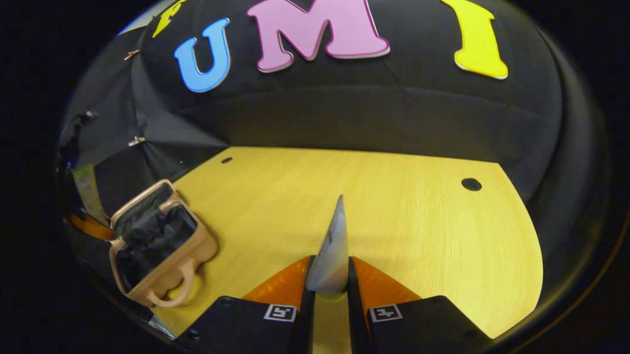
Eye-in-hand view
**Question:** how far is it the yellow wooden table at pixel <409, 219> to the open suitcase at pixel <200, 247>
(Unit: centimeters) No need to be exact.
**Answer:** 40

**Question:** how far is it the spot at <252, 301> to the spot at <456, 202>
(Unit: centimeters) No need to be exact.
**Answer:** 41

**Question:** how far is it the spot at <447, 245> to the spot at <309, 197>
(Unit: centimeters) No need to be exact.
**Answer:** 31

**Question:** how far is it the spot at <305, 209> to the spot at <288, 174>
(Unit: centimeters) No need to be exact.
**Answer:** 17

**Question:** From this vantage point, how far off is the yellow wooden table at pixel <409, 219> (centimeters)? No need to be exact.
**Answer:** 31

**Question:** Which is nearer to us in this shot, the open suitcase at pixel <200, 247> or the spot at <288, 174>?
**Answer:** open suitcase at pixel <200, 247>

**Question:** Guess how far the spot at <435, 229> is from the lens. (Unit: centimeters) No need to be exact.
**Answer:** 27

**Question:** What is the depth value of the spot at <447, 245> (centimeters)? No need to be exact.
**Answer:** 23

